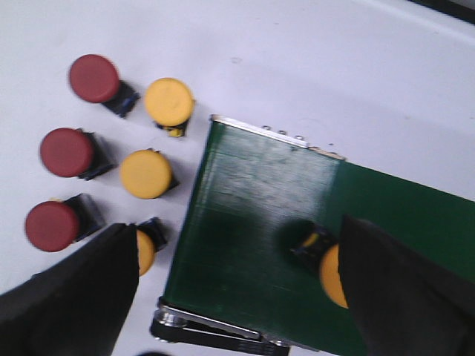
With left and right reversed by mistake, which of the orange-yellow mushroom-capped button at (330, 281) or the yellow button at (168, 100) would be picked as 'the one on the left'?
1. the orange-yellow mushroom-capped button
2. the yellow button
1
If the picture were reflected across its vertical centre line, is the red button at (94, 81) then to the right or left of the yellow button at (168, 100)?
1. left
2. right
2
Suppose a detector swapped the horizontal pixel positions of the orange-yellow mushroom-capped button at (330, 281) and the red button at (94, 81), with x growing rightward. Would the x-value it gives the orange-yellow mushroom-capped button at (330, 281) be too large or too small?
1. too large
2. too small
2
